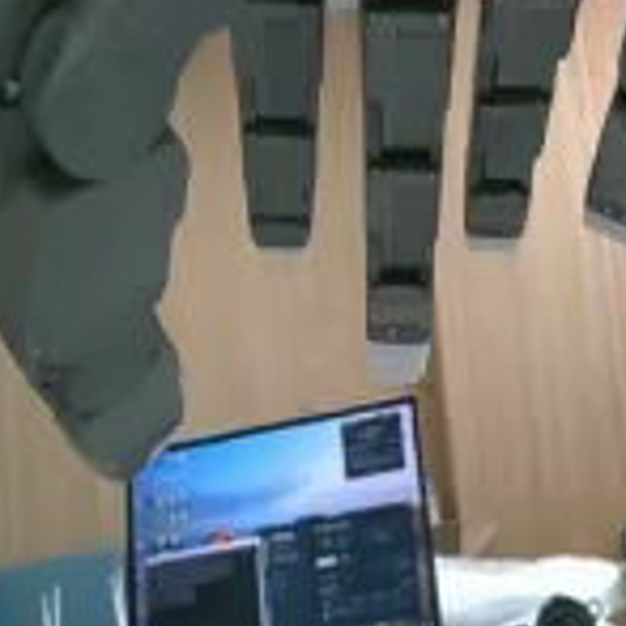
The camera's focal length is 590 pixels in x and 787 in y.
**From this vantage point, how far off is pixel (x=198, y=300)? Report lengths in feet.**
9.4

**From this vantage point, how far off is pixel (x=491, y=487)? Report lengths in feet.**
8.1

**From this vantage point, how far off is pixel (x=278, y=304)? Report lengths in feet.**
9.3

